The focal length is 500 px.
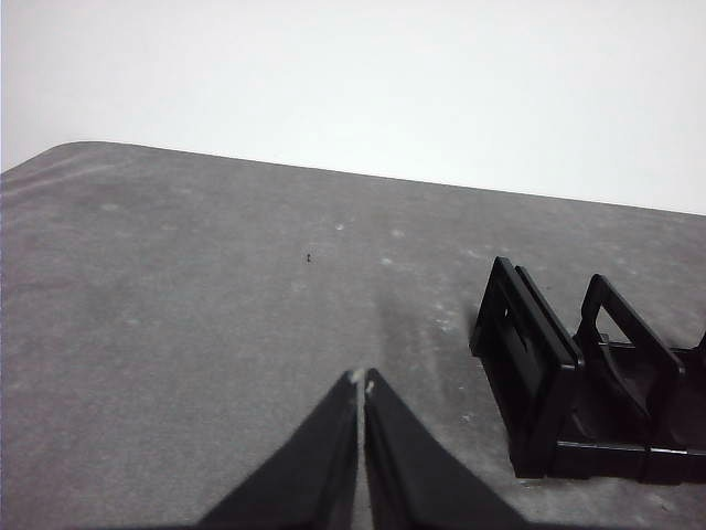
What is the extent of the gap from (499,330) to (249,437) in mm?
177

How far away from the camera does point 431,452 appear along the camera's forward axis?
0.274 ft

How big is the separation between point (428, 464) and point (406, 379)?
10.63 inches

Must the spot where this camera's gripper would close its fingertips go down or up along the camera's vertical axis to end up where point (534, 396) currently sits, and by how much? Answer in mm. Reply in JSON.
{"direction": "down", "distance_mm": 42}

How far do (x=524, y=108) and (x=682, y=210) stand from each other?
0.312 m

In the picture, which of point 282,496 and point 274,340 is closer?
point 282,496

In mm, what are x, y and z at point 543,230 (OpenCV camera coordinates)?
(231, -45, 637)

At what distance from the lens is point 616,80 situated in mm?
691

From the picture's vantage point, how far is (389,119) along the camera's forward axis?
0.712 m

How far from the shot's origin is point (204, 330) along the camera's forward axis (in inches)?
14.28

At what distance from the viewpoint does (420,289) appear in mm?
459

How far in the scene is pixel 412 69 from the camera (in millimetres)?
680

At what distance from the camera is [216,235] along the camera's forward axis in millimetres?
501

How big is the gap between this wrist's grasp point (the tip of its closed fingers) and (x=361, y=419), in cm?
14.1

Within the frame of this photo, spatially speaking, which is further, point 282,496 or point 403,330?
point 403,330

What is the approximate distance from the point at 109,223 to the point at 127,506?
1.076 feet

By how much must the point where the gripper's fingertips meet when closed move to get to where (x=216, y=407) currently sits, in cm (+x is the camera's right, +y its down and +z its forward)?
(-8.7, 5.5, 17.6)

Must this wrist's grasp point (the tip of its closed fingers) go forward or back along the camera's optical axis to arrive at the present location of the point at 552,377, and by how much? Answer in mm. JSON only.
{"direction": "forward", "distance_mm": 133}

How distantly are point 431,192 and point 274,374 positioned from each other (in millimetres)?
444

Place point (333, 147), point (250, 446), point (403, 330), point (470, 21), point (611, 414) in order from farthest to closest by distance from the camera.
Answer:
point (333, 147) > point (470, 21) > point (403, 330) > point (611, 414) > point (250, 446)

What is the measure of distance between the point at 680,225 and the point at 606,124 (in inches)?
7.08

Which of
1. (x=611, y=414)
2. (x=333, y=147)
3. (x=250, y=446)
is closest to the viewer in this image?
(x=250, y=446)

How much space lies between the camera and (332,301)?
0.419 metres

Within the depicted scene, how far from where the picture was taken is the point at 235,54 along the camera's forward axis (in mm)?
668

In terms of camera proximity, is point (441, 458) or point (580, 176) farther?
point (580, 176)

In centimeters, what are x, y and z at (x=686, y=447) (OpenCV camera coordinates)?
(18.7, 10.5, 28.9)

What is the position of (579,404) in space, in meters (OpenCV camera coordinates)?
(0.148, 0.094, 0.341)
